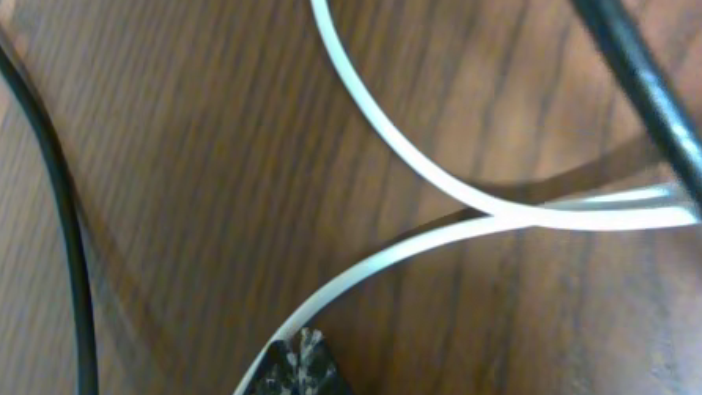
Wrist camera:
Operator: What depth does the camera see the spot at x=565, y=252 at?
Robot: 87 millimetres.
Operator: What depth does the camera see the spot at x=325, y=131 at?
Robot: 102 millimetres.
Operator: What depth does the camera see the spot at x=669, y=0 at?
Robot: 87 millimetres.
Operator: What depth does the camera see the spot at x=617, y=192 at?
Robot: 86 millimetres.
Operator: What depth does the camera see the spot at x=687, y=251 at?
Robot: 82 millimetres.
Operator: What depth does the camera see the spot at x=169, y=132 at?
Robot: 114 millimetres.
